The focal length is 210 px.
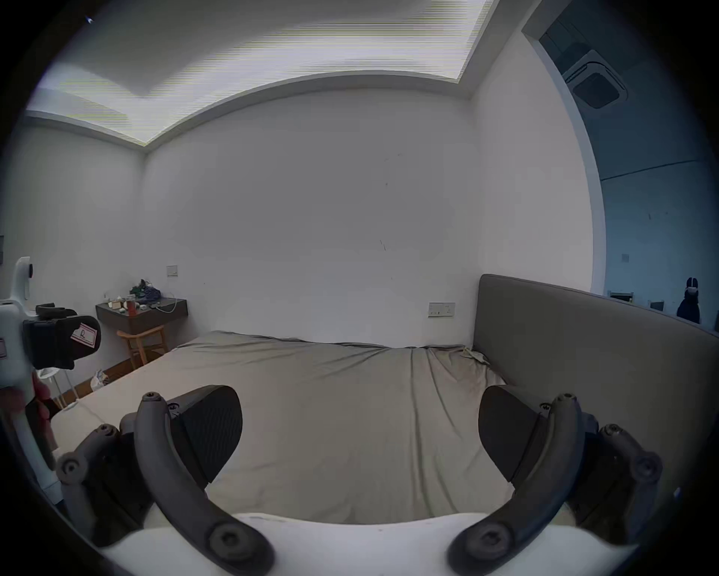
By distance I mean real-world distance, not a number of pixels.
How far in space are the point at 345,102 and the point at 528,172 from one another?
49.52 inches

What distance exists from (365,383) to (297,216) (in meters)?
1.060

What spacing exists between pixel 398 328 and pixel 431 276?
1.282 ft

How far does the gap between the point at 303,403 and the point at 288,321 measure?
2.361 feet

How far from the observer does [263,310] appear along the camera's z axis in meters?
1.392

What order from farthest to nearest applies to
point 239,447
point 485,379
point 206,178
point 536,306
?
1. point 206,178
2. point 485,379
3. point 536,306
4. point 239,447

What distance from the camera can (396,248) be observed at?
1.277 metres

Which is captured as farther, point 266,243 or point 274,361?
point 266,243

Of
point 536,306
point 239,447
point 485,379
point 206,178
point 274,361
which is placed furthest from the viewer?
point 206,178

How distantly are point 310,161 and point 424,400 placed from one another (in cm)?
149.9

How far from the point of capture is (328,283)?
52.53 inches

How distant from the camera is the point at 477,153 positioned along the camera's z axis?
113.7cm

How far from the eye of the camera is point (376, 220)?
1259 millimetres

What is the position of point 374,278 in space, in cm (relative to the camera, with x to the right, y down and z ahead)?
(9.3, -6.5, 131.2)

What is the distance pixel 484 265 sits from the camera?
4.104 ft

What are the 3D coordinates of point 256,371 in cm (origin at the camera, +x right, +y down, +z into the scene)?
(-53.0, 42.6, 96.4)

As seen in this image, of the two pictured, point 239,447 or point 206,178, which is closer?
point 239,447

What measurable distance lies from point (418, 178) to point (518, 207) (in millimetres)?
630

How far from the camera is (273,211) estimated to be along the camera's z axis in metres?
1.286

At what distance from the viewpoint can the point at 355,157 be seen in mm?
1204

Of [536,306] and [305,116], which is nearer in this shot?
[536,306]

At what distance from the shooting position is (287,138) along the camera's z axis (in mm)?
1200

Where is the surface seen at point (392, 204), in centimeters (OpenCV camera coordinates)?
(20.3, -51.9, 123.8)
